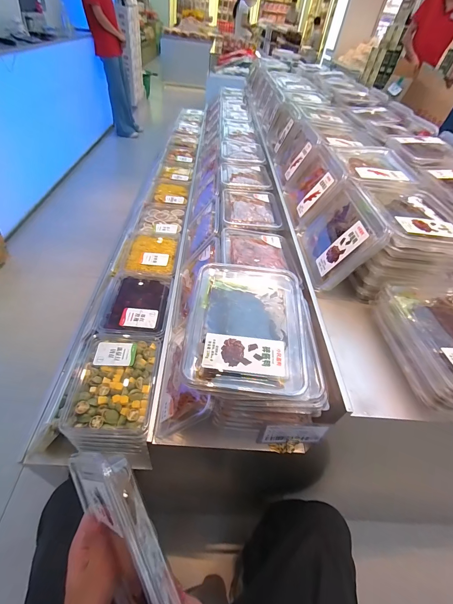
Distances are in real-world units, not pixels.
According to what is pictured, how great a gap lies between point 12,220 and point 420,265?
2.187 meters

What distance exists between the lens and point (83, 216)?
2.084 metres

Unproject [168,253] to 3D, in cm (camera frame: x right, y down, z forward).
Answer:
(-17.4, -14.4, 83.6)

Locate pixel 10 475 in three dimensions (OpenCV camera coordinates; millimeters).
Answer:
(-911, 731, 1113)

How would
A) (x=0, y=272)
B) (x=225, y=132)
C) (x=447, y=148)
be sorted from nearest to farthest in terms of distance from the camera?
1. (x=447, y=148)
2. (x=225, y=132)
3. (x=0, y=272)

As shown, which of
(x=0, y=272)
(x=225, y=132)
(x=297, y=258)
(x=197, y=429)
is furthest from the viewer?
(x=0, y=272)

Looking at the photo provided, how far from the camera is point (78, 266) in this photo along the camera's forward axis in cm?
184.8

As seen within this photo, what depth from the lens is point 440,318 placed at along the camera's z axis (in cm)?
44.4

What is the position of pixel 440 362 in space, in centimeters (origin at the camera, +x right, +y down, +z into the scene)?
(27.2, 7.8, 37.6)

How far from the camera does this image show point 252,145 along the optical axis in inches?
43.38

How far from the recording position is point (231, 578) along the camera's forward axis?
820 millimetres

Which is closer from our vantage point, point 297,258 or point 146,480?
point 297,258

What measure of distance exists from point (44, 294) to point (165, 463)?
129.5cm

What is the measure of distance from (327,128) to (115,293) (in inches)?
32.17

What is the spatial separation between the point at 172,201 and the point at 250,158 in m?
0.329

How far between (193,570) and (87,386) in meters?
0.751

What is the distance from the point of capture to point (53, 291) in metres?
1.691

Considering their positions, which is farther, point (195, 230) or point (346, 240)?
point (195, 230)

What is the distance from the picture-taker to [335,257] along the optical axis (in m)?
0.521

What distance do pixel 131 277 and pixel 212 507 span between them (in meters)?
0.809

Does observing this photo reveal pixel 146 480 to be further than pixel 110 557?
Yes

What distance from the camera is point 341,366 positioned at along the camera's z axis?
420 mm

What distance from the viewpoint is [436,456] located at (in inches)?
61.65
